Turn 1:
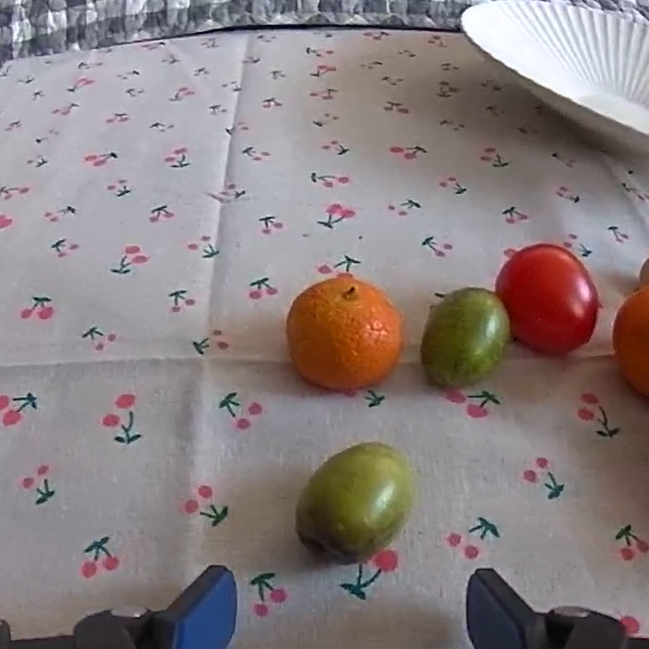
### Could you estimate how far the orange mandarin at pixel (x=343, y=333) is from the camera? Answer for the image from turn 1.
~0.20 m.

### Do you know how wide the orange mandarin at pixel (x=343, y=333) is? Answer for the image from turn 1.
~0.04 m.

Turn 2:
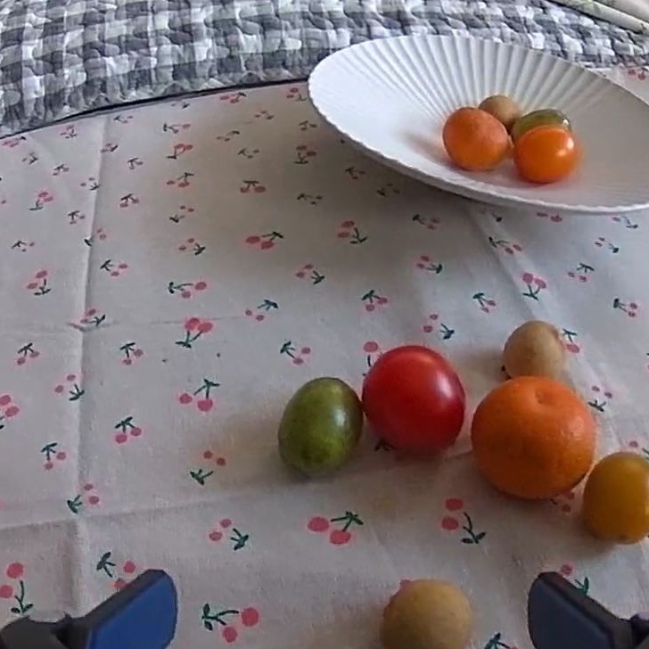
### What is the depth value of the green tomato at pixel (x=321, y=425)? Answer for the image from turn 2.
~0.22 m.

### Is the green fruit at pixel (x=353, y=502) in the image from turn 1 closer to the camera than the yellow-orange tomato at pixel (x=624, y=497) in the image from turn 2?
Yes.

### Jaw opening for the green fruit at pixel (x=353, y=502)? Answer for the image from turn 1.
~0.03 m.

